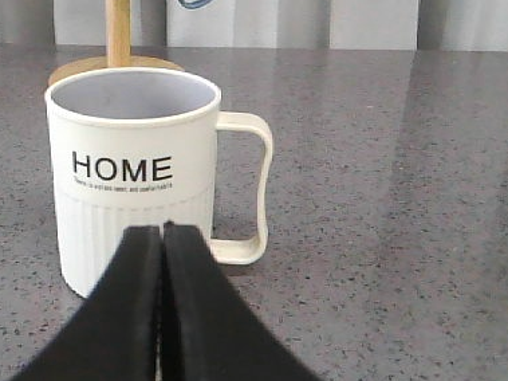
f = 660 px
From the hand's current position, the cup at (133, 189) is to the left.
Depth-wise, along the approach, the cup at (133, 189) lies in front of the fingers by 6 inches.
